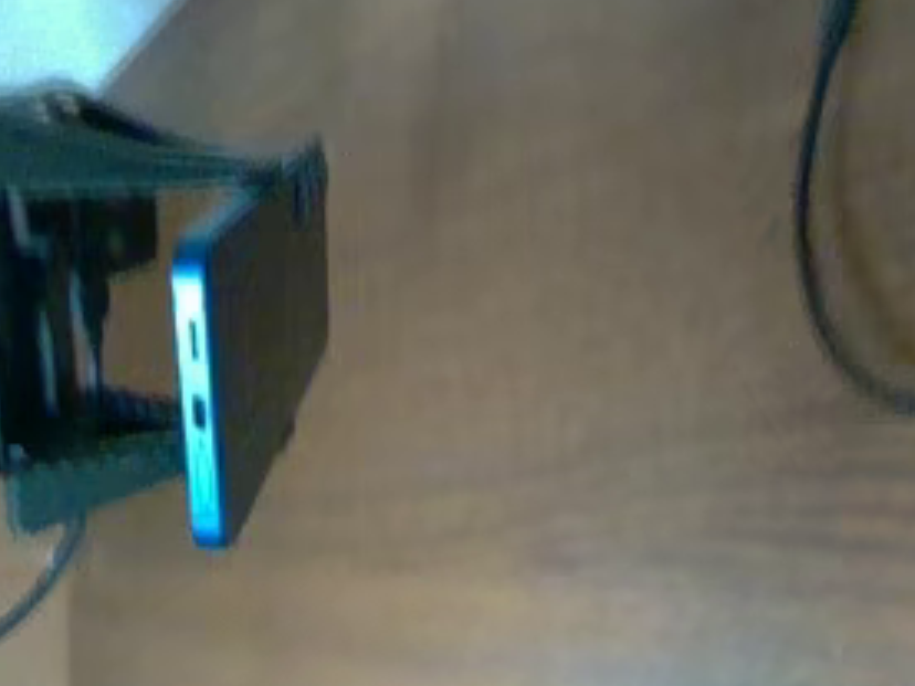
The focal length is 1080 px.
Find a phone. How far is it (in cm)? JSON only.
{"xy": [253, 253], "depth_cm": 26.3}
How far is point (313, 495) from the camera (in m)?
0.59
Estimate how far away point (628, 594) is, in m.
0.40
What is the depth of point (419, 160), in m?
0.53
